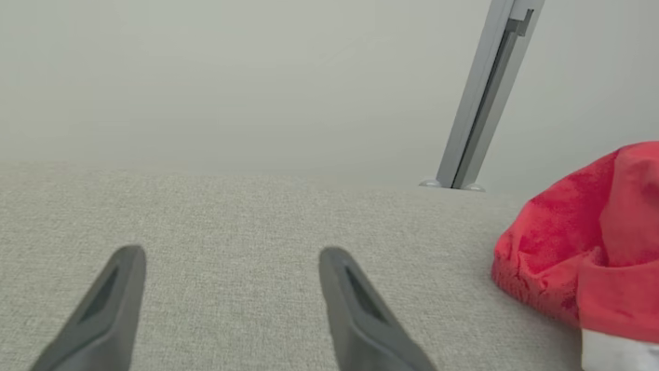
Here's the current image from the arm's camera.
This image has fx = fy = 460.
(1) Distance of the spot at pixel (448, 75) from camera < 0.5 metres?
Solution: no
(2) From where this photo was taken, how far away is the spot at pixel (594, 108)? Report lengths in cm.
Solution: 74.3 centimetres
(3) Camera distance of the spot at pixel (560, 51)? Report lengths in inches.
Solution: 27.6 inches
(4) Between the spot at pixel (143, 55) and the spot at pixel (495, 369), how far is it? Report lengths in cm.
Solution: 61.1 centimetres
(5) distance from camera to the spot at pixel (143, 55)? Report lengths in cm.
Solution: 64.8 centimetres
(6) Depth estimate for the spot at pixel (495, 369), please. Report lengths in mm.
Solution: 246 millimetres
